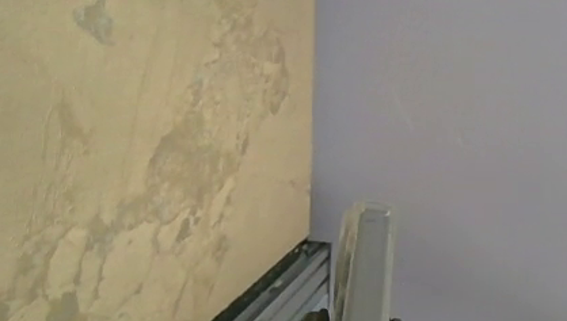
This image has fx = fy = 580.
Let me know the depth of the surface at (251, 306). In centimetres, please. 58.2 cm
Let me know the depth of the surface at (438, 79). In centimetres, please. 69.3 cm
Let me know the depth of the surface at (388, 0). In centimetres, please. 70.0 cm
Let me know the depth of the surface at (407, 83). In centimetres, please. 70.9 cm
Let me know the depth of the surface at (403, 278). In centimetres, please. 75.7 cm
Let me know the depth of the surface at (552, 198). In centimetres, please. 66.1 cm
